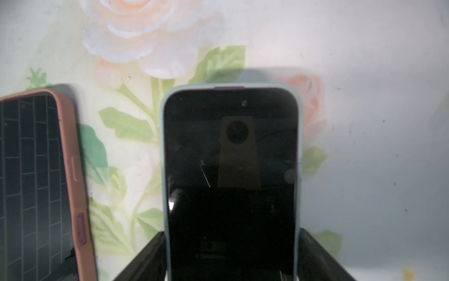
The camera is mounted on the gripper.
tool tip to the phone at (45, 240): 136mm.
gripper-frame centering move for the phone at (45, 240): 134mm left, 22mm down.
